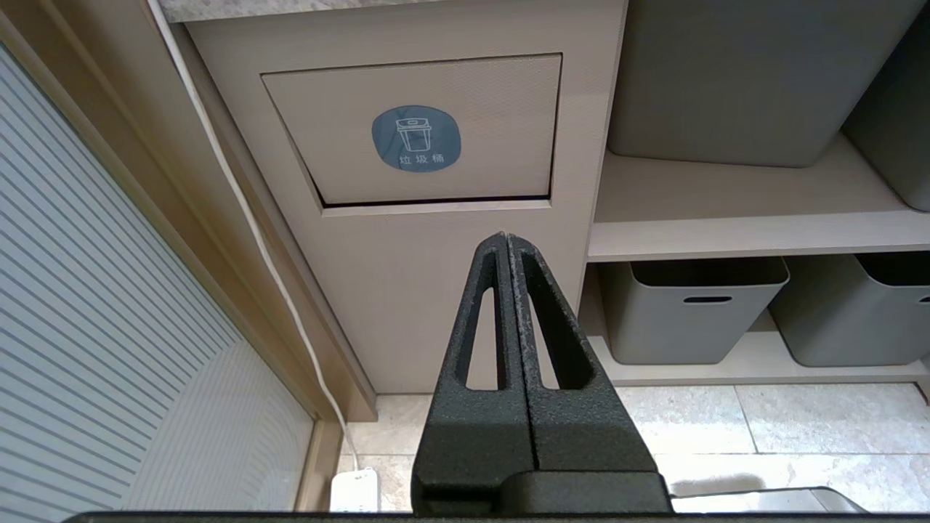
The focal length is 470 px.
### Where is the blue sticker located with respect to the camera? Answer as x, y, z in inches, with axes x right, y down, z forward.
(-2.2, -6.1, 20.9)

